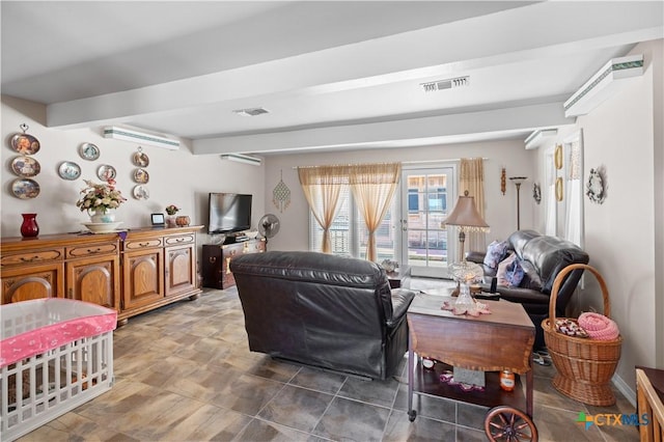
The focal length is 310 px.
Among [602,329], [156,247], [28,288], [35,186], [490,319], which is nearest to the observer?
[490,319]

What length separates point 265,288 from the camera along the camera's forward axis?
223cm

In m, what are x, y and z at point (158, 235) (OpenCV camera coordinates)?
(-2.08, 0.17, 3.71)

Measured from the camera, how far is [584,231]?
2840 millimetres

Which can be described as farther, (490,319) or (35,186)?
(35,186)

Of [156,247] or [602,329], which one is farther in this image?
[156,247]

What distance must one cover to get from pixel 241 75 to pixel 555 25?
191cm

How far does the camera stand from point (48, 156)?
3164 mm

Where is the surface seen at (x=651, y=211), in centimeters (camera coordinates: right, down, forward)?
(193, -6, 187)

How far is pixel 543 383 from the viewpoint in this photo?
2.24 m

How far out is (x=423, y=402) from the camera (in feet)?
6.63

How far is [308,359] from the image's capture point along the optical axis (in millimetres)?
2334

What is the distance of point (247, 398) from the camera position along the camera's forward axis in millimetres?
2062

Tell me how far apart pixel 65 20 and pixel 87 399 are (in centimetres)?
234

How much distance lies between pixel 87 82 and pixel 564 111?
14.4 ft

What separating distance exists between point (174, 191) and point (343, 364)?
3657 mm

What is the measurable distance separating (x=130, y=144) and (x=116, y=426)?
3.36 metres

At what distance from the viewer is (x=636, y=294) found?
6.68 ft

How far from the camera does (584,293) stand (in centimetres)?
277

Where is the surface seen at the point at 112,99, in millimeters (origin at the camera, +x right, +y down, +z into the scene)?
(-1973, -1096, 2785)

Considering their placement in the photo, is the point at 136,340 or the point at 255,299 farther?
the point at 136,340

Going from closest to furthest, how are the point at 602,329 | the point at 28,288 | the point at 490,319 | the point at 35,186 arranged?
1. the point at 490,319
2. the point at 602,329
3. the point at 28,288
4. the point at 35,186

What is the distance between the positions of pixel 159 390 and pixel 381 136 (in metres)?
3.31
